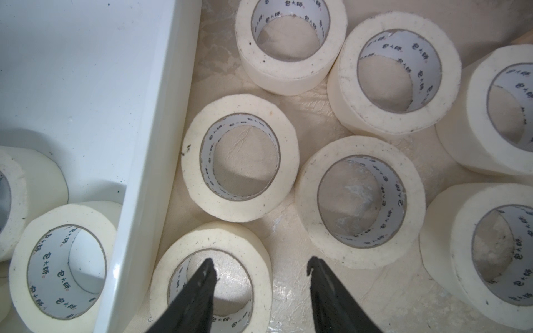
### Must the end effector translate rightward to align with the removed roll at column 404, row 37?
yes

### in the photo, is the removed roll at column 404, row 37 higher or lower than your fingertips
In the photo, the removed roll at column 404, row 37 appears higher than the fingertips.

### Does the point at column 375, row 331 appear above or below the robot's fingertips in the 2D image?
In the 2D image, the point at column 375, row 331 is below the robot's fingertips.

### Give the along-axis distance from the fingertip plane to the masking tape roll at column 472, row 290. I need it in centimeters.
The forward distance from the fingertips along the tool axis to the masking tape roll at column 472, row 290 is 3.9 cm.

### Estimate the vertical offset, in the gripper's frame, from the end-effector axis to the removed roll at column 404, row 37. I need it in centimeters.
The up/down move of the end effector in its own frame that lines it up with the removed roll at column 404, row 37 is 11.1 cm up.

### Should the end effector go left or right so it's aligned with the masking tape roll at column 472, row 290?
To center on the masking tape roll at column 472, row 290, the arm must translate right.

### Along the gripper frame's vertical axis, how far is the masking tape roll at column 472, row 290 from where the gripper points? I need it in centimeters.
For the arm to point straight at the masking tape roll at column 472, row 290, its up/down shift in gripper coordinates is 7.7 cm down.

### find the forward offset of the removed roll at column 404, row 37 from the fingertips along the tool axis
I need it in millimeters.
The forward offset of the removed roll at column 404, row 37 from the gripper's fingertips along the tool axis is 166 mm.

